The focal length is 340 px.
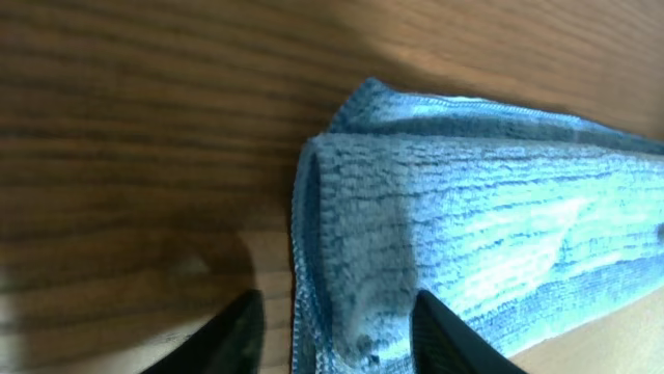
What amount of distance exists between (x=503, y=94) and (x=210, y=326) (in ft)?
0.483

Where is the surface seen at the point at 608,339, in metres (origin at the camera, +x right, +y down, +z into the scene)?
(0.232, 0.129, 0.283)

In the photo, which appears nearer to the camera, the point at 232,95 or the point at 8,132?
the point at 8,132

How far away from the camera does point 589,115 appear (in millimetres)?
196

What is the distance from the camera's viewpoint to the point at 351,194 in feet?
0.281

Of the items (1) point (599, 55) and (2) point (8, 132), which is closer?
(2) point (8, 132)

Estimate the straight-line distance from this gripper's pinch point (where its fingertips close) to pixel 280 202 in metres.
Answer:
0.034

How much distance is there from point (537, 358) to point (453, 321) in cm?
19.6

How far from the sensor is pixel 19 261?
0.072m

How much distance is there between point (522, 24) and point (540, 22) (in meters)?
0.014

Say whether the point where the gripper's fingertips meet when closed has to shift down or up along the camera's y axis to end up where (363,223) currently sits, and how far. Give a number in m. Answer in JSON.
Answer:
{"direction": "up", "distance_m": 0.024}

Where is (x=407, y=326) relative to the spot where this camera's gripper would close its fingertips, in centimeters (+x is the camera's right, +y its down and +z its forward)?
(2.2, 0.7, 0.3)

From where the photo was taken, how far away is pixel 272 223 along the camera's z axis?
10.2 centimetres

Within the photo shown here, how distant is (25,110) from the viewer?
0.225 feet

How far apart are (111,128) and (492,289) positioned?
135 millimetres

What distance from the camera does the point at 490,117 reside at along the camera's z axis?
5.43 inches

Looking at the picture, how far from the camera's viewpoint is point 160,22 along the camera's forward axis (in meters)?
0.078

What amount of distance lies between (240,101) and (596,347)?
13.23 inches

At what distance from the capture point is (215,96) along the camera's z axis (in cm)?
8.7

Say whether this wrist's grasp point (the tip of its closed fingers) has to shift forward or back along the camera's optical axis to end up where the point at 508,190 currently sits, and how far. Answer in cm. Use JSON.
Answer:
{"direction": "forward", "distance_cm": 2.8}

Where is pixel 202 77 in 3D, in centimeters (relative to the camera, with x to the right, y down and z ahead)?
(-3.3, -2.8, 8.5)

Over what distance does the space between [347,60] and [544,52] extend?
11.4cm

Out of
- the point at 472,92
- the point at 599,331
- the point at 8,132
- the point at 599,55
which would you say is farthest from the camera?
the point at 599,331

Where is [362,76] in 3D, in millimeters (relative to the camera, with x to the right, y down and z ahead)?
(9, -36, 109)

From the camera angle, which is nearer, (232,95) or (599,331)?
(232,95)

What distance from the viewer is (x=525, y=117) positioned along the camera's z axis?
152 mm

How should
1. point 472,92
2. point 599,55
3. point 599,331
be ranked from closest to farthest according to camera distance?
point 472,92 < point 599,55 < point 599,331
